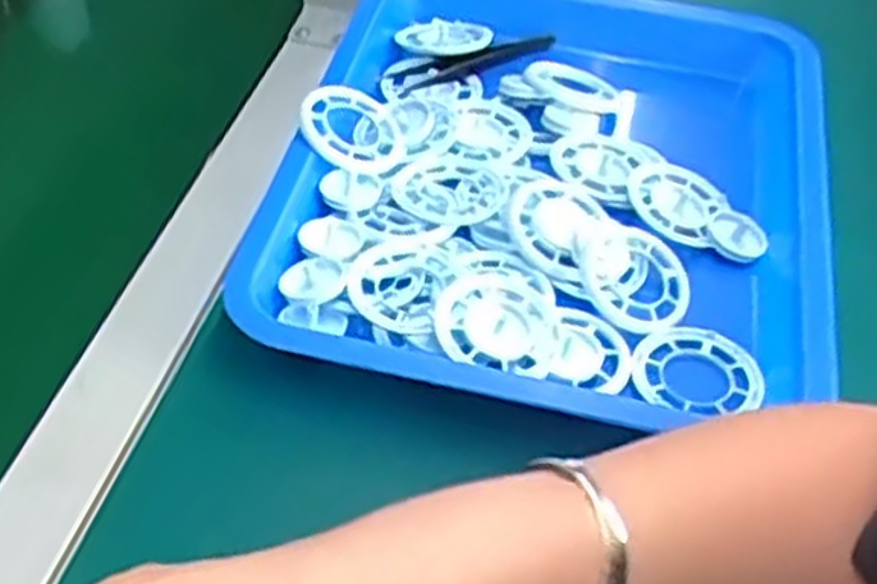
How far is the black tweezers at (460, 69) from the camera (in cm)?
63.3
